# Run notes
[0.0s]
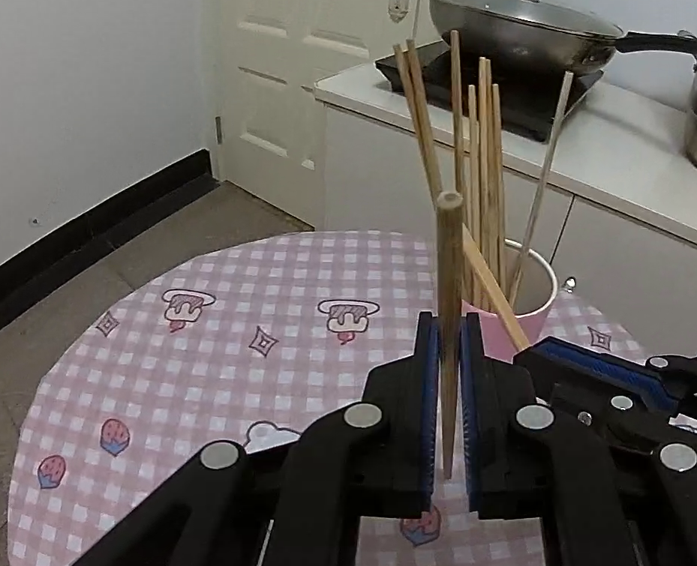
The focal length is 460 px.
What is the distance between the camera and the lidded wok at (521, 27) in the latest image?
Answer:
49.6 cm
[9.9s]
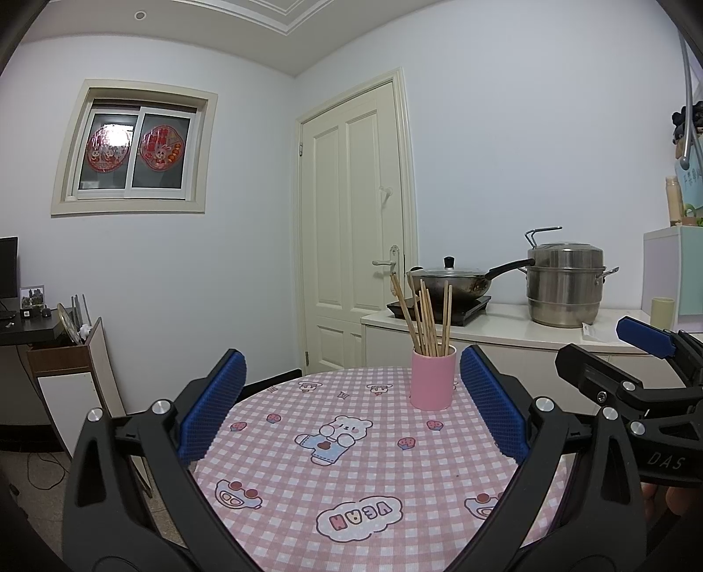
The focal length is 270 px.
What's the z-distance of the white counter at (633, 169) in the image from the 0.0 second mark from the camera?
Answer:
49.3 cm
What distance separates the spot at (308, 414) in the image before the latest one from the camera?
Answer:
33.6 cm
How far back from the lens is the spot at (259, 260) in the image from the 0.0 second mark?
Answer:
45.8 cm
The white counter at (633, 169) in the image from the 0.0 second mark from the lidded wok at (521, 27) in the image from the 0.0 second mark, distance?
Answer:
23.7 cm
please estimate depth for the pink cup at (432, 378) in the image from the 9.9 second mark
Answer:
42.0 cm
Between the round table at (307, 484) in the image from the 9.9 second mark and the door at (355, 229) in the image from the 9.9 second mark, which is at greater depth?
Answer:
the door
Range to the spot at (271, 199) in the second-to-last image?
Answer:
170.5 cm
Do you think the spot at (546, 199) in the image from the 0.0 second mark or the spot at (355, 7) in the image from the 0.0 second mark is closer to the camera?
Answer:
the spot at (546, 199) in the image from the 0.0 second mark
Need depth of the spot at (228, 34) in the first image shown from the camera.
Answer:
137.9 cm
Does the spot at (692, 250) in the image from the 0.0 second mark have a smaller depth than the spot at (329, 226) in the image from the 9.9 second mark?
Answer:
yep
